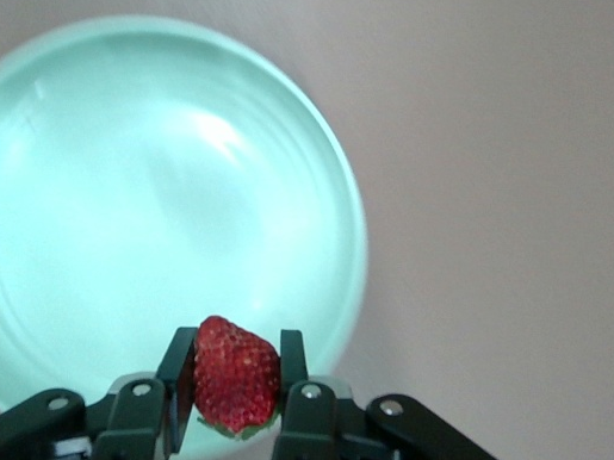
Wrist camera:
[request] What would you say the width of the red strawberry at (235,377) is? Tell me briefly.
[reply] 2.6 centimetres
[request] Where along the depth axis is the pale mint-green plate at (138,231), counting from the camera? Tell me briefly.
[reply] About 22.5 centimetres from the camera.
[request] Tell me the distance between the camera and the red strawberry at (235,377). Answer in a sentence.
[reply] I'd say 13.0 centimetres.
